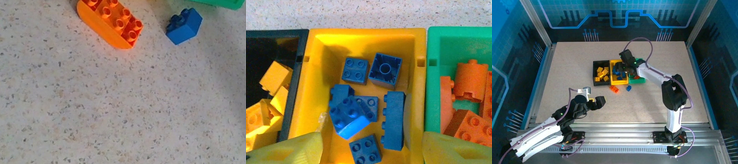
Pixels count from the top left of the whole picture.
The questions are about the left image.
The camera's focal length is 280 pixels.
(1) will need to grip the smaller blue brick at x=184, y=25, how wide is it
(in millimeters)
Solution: approx. 31 mm
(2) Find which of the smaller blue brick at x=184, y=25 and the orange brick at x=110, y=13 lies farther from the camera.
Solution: the smaller blue brick
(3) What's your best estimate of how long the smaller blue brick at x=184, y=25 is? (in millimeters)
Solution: approx. 43 mm
